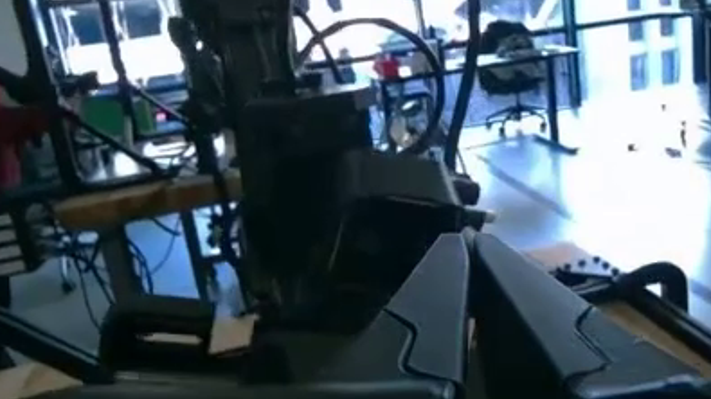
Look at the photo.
In this image, the depth of point (654,256) is roughly 2.5m.
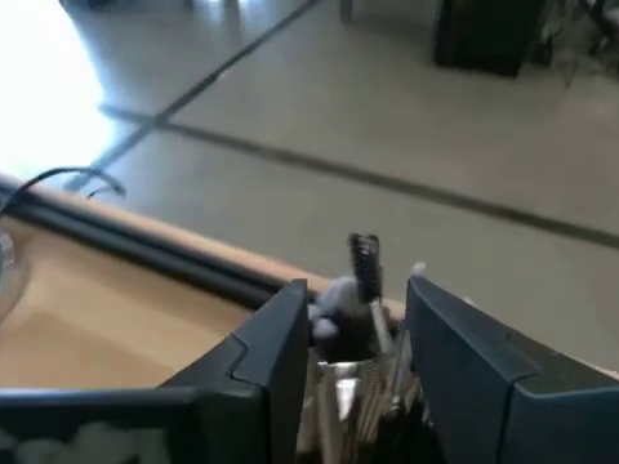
In this image, the depth of point (21,81) is roughly 2.3m.
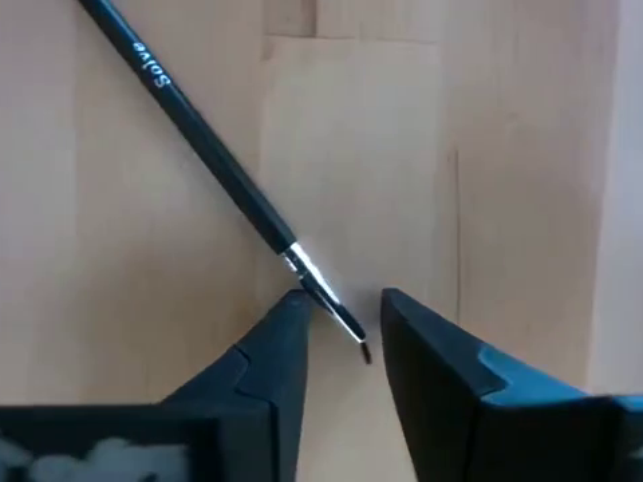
In this image, the depth of point (117,354) is roughly 0.1m.
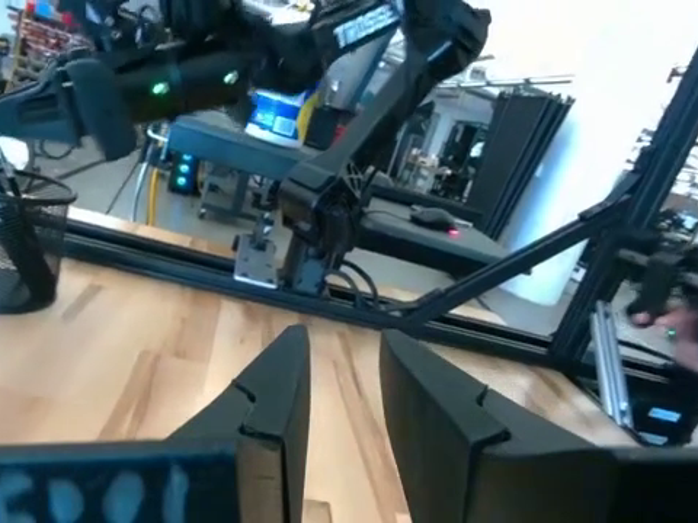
In this image, the depth of the black rail seen at (202,262) is roughly 0.6m.
